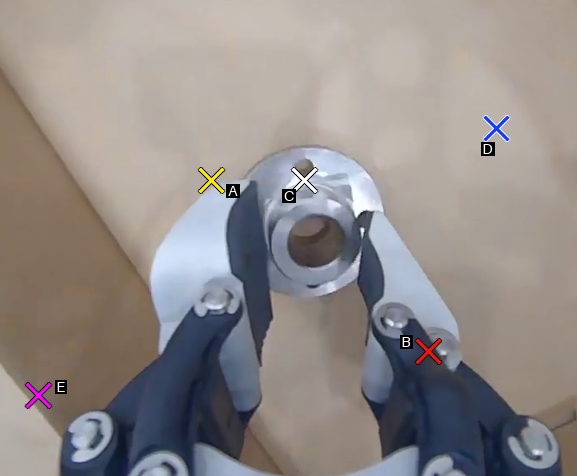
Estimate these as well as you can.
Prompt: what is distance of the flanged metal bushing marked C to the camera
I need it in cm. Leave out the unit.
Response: 14.3

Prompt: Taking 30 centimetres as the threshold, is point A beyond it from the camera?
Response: no

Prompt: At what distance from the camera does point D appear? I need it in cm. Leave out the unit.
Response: 13.4

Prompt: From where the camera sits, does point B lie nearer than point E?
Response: yes

